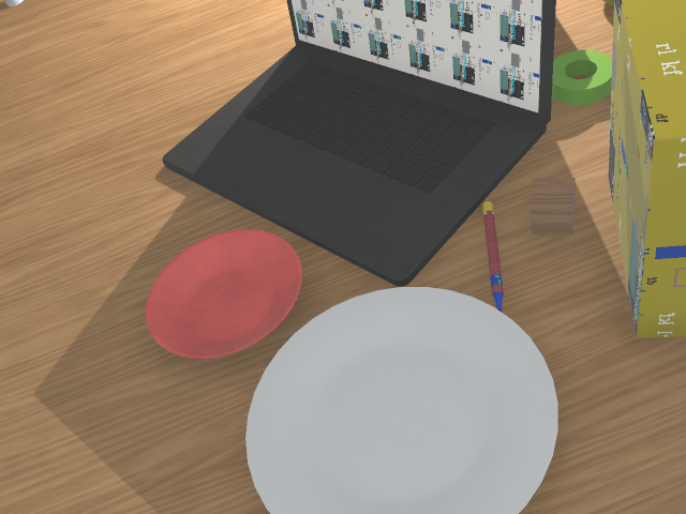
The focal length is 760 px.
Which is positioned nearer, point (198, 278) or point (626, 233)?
point (626, 233)

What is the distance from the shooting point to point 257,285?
0.698 m

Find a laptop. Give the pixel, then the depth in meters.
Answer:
(382, 124), 0.795 meters

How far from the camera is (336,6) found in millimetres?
847

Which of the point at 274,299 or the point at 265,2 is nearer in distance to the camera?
the point at 274,299

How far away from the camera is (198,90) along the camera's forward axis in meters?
0.942

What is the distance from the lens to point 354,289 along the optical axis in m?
0.673

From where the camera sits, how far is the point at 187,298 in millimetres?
705

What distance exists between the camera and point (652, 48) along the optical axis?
0.485 meters

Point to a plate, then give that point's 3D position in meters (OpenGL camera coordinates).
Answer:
(403, 410), at (0.046, -0.117, -0.578)

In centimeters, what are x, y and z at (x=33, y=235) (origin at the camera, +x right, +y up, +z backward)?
(-33.7, 2.4, -82.9)

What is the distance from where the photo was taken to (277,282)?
69.1cm

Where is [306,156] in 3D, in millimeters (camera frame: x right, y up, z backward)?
(-38, 104, -790)

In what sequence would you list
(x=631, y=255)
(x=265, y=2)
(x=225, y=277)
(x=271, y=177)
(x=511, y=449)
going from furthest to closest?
(x=265, y=2) > (x=271, y=177) > (x=225, y=277) > (x=631, y=255) > (x=511, y=449)

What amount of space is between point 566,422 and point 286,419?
0.208m

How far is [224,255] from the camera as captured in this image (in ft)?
2.372

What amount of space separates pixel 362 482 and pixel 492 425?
10.2 cm

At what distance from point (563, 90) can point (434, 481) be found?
1.388 ft

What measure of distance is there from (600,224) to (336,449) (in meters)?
0.299
